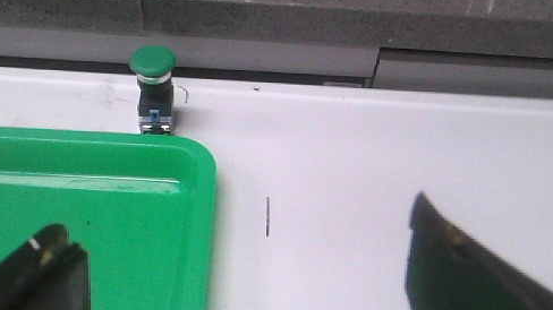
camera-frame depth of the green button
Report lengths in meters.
0.455
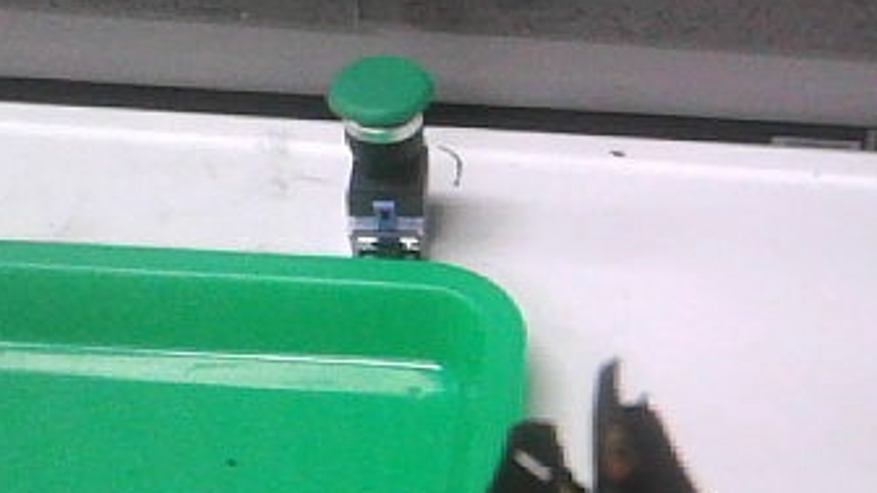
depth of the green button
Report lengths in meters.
0.461
